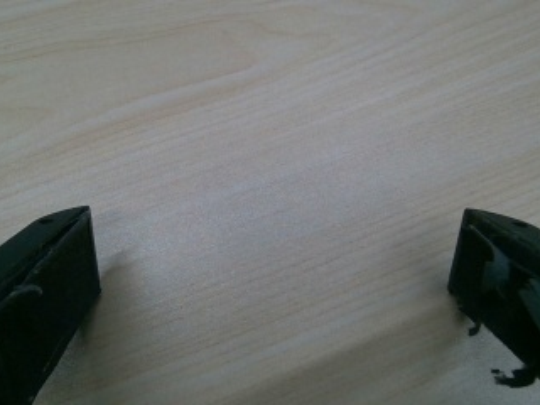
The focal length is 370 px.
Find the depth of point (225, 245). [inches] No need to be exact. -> ~5 inches
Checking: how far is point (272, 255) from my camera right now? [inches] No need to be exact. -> ~5 inches
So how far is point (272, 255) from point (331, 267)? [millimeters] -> ~19 millimeters
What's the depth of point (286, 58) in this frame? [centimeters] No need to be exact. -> ~16 centimeters
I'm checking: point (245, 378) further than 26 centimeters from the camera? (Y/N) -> N
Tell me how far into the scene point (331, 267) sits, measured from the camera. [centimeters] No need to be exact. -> ~12 centimeters
